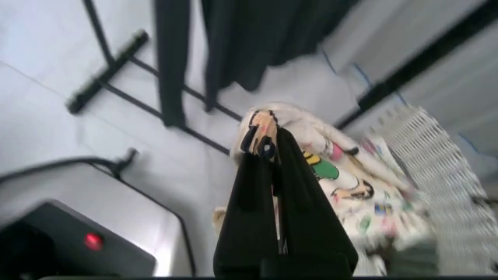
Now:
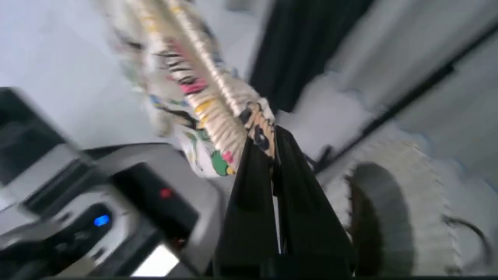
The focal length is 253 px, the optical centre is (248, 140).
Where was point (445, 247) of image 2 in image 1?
[484, 235]
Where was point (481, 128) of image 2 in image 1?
[462, 78]
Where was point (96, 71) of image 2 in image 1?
out of view
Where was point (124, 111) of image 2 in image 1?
[18, 116]
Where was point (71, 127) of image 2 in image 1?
out of view
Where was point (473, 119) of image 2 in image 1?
[454, 69]
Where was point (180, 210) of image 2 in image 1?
[124, 260]
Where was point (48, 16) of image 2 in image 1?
out of view
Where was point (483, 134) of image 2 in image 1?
[464, 84]
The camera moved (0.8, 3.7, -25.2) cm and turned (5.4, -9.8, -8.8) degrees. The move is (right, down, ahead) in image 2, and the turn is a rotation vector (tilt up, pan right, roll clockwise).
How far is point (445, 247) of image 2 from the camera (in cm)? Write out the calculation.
Match in image 1: (484, 235)
Lens distortion: small
Without the rotation = (484, 235) rotated by (-5.4, 9.8, 8.8) degrees = (573, 336)
Disparity in x = 573 - 445 = 128 px
Pixels from centre = 573 - 248 = 325 px
Depth = (focal length * move right - pixels from centre * move ahead) / disparity = (253 * 0.8 - 325 * (-25.2)) / 128 = (202.4 - (-8190)) / 128 = 8392.4 / 128 = 65.6 cm
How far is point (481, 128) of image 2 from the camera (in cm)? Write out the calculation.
Match in image 1: (462, 78)
Lens distortion: small
Without the rotation = (462, 78) rotated by (-5.4, 9.8, 8.8) degrees = (553, 136)
Disparity in x = 553 - 481 = 72 px
Pixels from centre = 553 - 248 = 305 px
Depth = (focal length * move right - pixels from centre * move ahead) / disparity = (253 * 0.8 - 305 * (-25.2)) / 72 = (202.4 - (-7686)) / 72 = 7888.4 / 72 = 109.6 cm
